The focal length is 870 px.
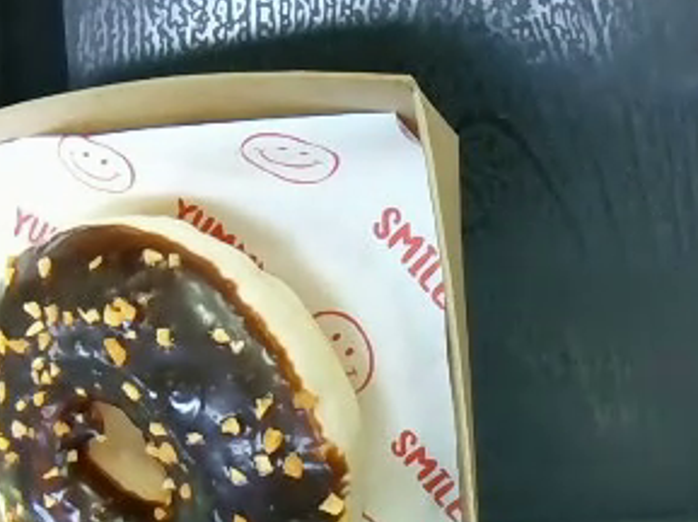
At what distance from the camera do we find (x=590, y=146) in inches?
9.22

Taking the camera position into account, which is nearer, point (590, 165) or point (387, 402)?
point (387, 402)

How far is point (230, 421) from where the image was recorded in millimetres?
149

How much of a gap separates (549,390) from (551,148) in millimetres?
75

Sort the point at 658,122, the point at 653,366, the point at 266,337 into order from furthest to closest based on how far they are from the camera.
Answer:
the point at 653,366 > the point at 658,122 > the point at 266,337

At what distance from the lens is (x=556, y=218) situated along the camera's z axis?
0.241 metres

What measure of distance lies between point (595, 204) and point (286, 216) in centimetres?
12.3

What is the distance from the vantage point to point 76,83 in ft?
0.789

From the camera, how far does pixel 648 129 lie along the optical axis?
23.1cm

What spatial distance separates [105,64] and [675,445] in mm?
209

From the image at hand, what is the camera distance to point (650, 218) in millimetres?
239

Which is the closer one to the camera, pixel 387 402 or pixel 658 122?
pixel 387 402

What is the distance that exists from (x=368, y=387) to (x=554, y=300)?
0.366 feet

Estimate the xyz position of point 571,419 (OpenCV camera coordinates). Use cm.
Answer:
(6.9, 4.9, 26.2)

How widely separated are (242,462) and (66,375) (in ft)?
0.125

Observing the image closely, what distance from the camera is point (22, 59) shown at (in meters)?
0.229

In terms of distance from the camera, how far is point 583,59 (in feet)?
0.743

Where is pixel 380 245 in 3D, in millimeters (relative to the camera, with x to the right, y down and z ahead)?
(5, -3, 145)

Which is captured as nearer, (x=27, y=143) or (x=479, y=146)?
(x=27, y=143)

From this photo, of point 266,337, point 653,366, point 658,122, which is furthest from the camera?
point 653,366

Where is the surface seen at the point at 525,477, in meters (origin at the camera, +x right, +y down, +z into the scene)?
(0.056, 0.069, 0.270)

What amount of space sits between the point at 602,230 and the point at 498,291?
35 mm

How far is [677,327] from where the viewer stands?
0.817 feet
